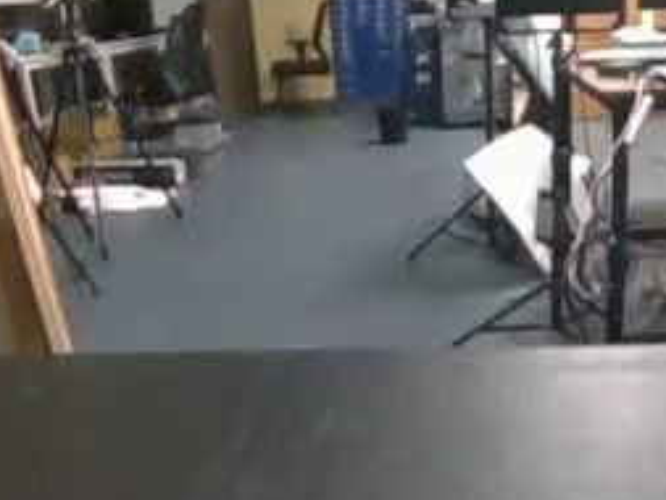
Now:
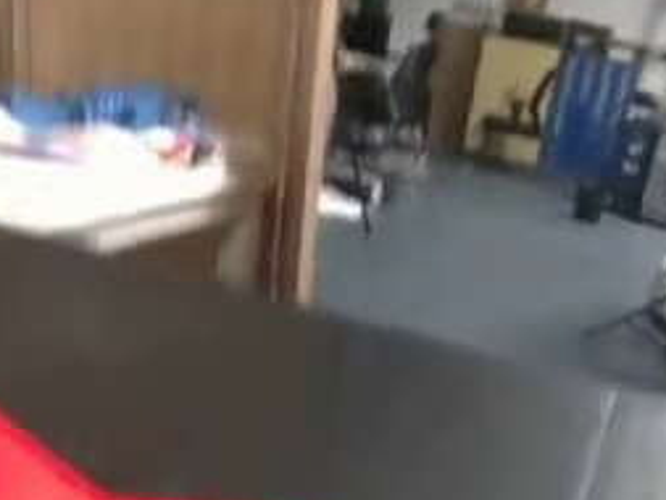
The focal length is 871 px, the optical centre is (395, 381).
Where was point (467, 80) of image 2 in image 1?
[245, 33]
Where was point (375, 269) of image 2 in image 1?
[189, 256]
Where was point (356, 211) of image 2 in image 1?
[162, 200]
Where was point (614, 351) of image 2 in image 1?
[439, 263]
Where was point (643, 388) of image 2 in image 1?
[474, 291]
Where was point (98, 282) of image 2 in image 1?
out of view
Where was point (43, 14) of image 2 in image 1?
out of view
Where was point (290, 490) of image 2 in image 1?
out of view
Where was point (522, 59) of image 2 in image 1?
out of view
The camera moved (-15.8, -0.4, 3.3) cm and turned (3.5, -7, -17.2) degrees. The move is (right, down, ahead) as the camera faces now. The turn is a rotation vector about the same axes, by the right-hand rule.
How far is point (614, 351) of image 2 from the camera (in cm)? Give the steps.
Same point in image 1: (439, 263)
Lens distortion: small
Without the rotation = (439, 263) rotated by (-3.5, 7, 17.2) degrees = (570, 349)
Parallax in x = 570 − 614 = -44 px
Pixels from centre = 570 − 395 = 175 px
Depth = (focal length × move right − pixels from centre × move ahead) / parallax = (871 × (-15.8) − 175 × 3.3) / (-44) = (-13761.8 − 577.5) / (-44) = -14339.3 / (-44) = 325.9 cm
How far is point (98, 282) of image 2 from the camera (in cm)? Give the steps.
Same point in image 1: out of view, so can't triangulate
Estimated depth ≈ 62.8 cm
